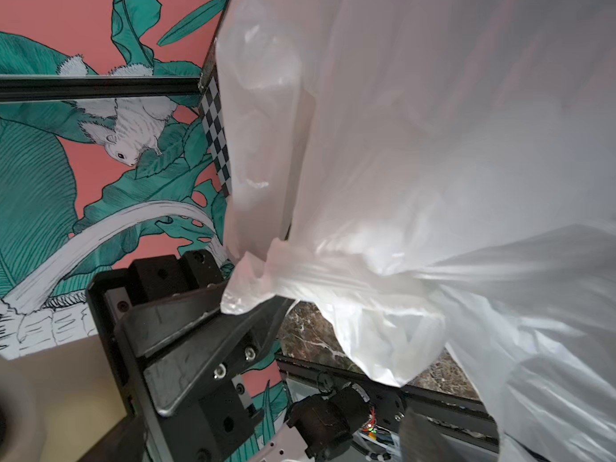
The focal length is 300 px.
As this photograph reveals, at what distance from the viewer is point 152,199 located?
684mm

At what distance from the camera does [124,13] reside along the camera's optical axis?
1.806 feet

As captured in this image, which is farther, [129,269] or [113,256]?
[113,256]

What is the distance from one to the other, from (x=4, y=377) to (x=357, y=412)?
0.51 meters

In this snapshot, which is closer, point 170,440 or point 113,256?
point 170,440

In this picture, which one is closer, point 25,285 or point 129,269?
point 129,269

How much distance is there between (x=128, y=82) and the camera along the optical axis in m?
0.70

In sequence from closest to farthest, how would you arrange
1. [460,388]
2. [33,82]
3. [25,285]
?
[460,388], [25,285], [33,82]

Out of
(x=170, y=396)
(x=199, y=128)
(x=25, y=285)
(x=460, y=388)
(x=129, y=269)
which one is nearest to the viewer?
(x=170, y=396)

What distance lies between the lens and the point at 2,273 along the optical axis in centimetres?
49.3

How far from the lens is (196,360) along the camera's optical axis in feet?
0.37

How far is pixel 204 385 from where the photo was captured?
0.401 ft

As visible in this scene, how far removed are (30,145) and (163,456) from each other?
2.410 feet

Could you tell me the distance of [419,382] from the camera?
0.45m

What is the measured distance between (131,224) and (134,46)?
1.174 ft

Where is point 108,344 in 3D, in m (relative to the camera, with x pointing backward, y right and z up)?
(-0.123, -0.091, -0.048)

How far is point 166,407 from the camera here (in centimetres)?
11.2

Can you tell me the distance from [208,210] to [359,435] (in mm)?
586

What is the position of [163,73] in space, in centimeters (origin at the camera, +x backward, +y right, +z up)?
(-73.3, -36.7, 36.6)

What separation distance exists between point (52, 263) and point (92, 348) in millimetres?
596

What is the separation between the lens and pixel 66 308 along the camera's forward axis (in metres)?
0.54

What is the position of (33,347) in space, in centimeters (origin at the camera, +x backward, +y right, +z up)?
(-49.7, -52.3, -20.7)

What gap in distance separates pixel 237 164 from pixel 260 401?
749mm
